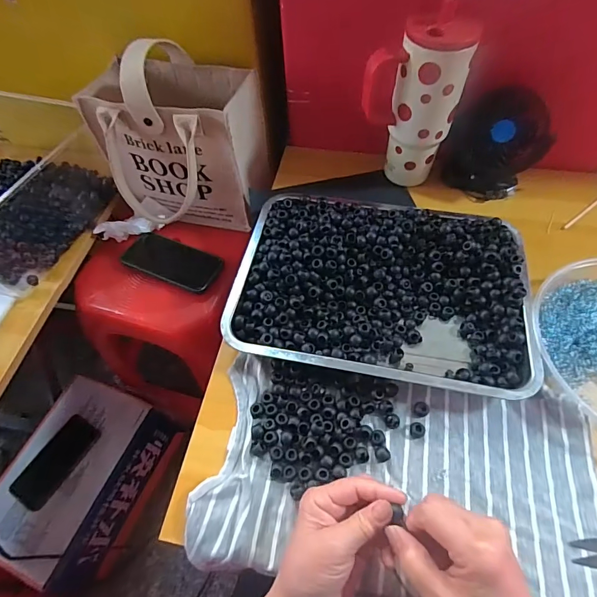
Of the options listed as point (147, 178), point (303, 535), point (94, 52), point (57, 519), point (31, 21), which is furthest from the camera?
point (94, 52)

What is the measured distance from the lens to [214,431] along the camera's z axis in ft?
1.437

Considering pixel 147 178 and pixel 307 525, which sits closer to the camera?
pixel 307 525

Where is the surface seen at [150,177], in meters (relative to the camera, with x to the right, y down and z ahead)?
(-0.238, -0.194, 0.623)

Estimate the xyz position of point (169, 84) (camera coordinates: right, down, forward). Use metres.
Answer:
(-0.193, -0.319, 0.581)

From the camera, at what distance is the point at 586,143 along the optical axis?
59.9 cm

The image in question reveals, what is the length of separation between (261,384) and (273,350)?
2.02 inches

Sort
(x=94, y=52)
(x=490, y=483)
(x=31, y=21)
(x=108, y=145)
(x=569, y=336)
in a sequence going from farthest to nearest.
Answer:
(x=94, y=52) > (x=31, y=21) > (x=108, y=145) > (x=569, y=336) > (x=490, y=483)

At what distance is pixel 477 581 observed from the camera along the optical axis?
10.16 inches

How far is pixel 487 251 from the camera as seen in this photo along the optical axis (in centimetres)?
47.4

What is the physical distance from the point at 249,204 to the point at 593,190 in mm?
528

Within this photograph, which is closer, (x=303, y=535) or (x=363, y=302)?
(x=303, y=535)

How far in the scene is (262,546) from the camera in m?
0.364

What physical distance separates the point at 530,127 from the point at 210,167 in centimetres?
43.7

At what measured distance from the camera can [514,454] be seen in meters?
0.396

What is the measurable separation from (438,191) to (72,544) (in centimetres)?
85.3

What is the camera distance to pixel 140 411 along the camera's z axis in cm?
78.2

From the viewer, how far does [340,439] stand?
15.83 inches

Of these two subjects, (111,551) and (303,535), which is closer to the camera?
(303,535)

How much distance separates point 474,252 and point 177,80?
0.489 meters

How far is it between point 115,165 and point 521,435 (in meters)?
0.621

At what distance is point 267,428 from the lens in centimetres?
41.5

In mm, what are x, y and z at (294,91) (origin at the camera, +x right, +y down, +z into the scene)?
(-6, -312, 587)
